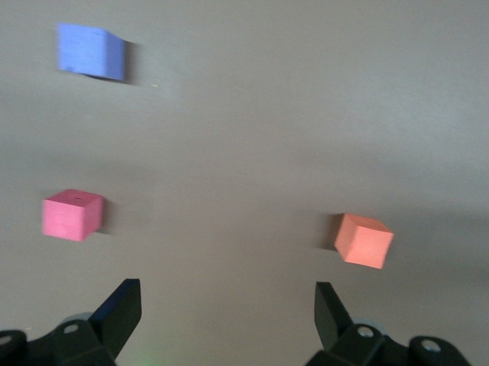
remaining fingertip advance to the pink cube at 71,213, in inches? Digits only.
11.2
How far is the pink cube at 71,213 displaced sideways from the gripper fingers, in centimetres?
left 25.8
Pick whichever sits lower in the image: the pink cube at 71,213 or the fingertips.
the fingertips
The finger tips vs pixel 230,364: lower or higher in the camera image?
higher
